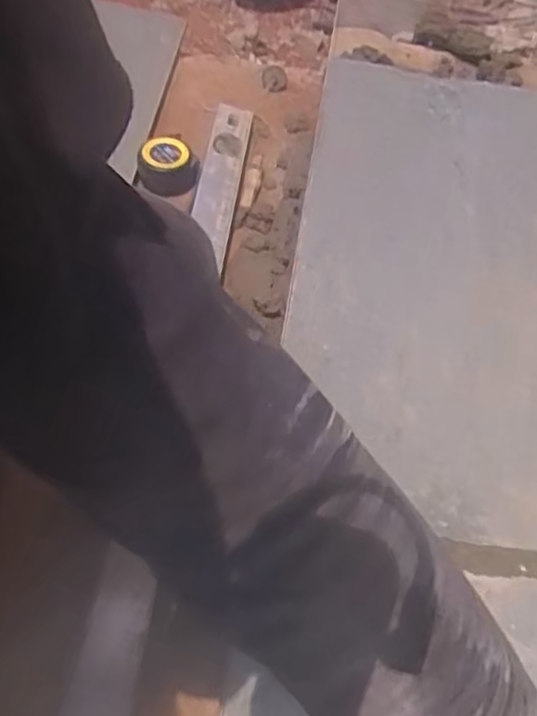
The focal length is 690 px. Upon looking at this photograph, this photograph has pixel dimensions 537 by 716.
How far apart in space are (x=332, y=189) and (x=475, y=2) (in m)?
0.796

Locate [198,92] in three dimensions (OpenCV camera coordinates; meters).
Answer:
(-0.100, -0.387, 1.025)

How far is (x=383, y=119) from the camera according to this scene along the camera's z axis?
2.646 ft

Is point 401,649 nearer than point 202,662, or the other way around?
point 401,649

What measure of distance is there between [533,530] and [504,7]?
1.094 meters

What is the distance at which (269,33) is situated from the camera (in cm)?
127.5

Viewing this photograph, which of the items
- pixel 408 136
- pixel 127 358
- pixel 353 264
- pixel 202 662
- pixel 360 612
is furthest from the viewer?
pixel 408 136

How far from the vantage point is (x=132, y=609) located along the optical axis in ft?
1.952

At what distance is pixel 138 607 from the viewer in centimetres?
59.5

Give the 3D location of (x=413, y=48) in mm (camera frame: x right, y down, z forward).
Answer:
(201, -427, 950)

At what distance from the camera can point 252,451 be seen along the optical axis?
20.4cm

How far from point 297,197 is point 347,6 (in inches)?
13.49

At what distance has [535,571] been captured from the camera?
20.50 inches

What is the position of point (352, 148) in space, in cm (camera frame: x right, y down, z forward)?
(9.6, -23.7, 77.9)

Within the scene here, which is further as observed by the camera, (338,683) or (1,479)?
(1,479)

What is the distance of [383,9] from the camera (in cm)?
94.1

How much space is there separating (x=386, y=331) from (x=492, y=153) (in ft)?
0.922

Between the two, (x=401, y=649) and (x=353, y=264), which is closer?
(x=401, y=649)

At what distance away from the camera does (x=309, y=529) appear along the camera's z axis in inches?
8.31

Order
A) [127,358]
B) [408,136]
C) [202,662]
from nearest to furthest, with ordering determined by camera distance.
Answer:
1. [127,358]
2. [202,662]
3. [408,136]

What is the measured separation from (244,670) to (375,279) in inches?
14.42

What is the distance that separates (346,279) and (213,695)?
38.8cm

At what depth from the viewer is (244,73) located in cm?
103.4
